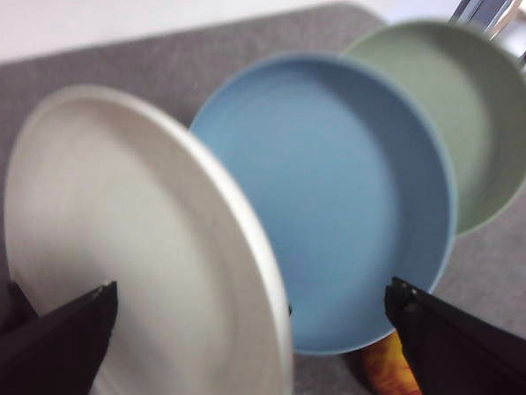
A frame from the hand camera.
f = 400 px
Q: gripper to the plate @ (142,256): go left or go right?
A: left
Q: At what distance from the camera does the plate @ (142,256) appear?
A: ~0.213 m
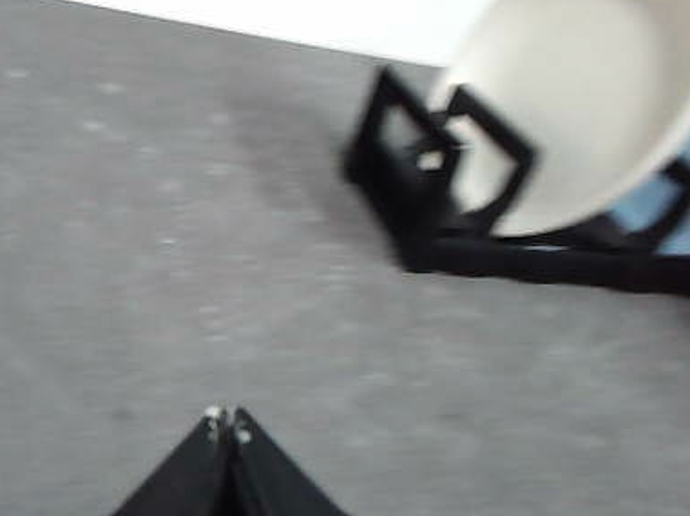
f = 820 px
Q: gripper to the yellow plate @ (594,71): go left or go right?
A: right
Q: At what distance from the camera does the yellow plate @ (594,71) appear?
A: ~0.492 m
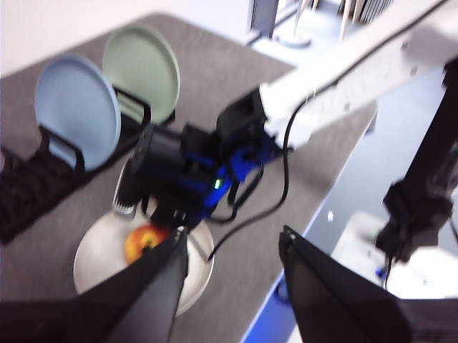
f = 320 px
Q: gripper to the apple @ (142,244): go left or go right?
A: left
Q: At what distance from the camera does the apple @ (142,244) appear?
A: ~0.487 m
